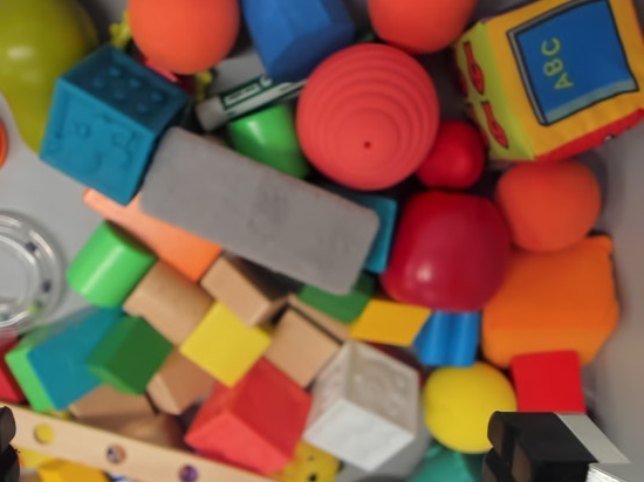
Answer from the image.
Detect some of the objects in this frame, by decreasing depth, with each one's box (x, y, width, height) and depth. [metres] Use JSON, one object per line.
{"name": "red wooden cube", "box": [511, 351, 76, 62], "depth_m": 0.400}
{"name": "yellow ball", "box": [423, 363, 93, 91], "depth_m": 0.394}
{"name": "ABC fabric cube", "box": [180, 302, 92, 84], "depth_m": 0.387}
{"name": "red wooden cube", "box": [186, 359, 125, 116], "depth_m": 0.381}
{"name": "white textured cube", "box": [304, 342, 115, 129], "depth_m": 0.372}
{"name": "red toy apple", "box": [417, 120, 69, 70], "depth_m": 0.348}
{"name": "red toy apple", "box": [381, 191, 130, 121], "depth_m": 0.339}
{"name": "gray eraser block", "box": [141, 128, 238, 167], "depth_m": 0.327}
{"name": "ABC fabric cube", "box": [40, 46, 147, 159], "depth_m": 0.303}

